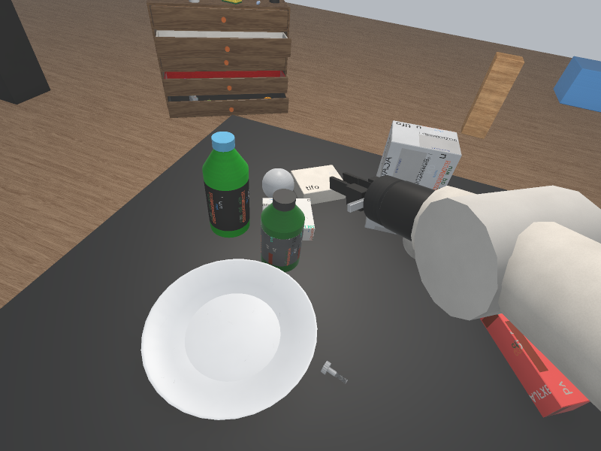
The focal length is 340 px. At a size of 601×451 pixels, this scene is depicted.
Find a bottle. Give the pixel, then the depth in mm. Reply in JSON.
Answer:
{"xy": [282, 231], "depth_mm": 434}

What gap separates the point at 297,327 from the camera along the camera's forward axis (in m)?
0.42

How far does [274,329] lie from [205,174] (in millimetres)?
226

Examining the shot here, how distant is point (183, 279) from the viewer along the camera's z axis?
17.47 inches

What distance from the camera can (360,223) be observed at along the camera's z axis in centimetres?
58.3

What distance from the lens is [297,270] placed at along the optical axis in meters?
0.50

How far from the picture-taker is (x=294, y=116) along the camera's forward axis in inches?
87.01

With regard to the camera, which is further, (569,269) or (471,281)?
(471,281)

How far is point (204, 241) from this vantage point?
0.52 metres

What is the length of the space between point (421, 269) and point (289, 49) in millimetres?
1950

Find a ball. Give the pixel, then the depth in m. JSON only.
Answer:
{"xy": [276, 181], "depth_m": 0.566}

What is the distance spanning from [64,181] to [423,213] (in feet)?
5.73

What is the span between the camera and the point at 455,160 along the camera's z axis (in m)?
0.46

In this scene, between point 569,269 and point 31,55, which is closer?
point 569,269

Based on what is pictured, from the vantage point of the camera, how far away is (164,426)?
34.3cm

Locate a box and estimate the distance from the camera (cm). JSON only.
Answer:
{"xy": [315, 184], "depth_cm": 60.3}

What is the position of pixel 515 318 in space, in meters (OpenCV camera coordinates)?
(0.149, 0.064, 0.233)

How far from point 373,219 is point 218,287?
0.741ft

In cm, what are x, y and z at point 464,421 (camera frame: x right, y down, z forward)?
(18.1, 21.6, 37.2)
